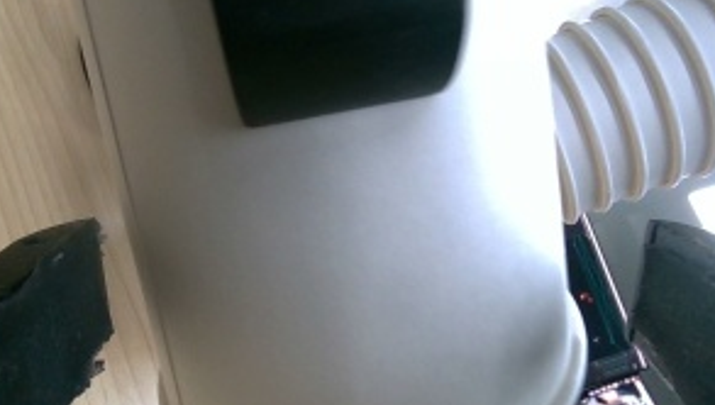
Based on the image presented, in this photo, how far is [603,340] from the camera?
188.5cm

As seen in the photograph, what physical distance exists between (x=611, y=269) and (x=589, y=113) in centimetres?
187.8

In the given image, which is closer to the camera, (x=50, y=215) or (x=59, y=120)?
(x=50, y=215)

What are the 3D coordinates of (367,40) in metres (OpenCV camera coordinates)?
(0.001, -0.014, 0.046)

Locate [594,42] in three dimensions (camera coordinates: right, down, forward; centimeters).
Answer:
(9.7, -6.6, 22.4)

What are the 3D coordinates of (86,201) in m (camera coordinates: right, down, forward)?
(-0.111, -0.001, 0.210)

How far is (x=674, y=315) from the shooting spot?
0.07 metres

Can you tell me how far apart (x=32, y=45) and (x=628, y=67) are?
24.6 centimetres

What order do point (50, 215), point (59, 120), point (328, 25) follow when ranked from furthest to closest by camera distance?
point (59, 120)
point (50, 215)
point (328, 25)

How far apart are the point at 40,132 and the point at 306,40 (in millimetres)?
197

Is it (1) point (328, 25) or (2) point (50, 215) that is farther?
(2) point (50, 215)

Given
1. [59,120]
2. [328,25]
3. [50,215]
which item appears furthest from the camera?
[59,120]

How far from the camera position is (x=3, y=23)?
8.08 inches

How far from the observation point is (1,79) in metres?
0.19

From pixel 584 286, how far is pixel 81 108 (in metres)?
1.92

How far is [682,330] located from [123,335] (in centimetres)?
18.5

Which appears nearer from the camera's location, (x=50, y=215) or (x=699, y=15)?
(x=50, y=215)

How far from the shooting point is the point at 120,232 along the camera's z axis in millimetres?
222

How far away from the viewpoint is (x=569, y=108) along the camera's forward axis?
220 mm

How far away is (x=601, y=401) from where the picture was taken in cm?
190.5

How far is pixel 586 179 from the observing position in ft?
0.74

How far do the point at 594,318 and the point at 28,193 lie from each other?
1988 millimetres

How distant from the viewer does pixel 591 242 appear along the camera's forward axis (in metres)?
1.88
